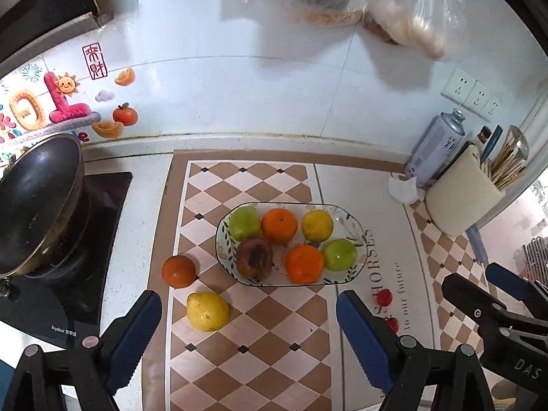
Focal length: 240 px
The dark bruised fruit at (x=254, y=256) narrower than 3 centimeters? True or false?
false

Imagine sliding the dark bruised fruit at (x=254, y=256) to where the lemon at (x=207, y=310) is: how far left/right, up/down and forward/back does it go, by the camera's axes? Use cm. Round it. Use signs: + is left and down and forward.
7, 7, -3

Is the dark orange fruit at (x=178, y=271) too wide for fingers limited to a 3 centimeters opening? True or false?
true

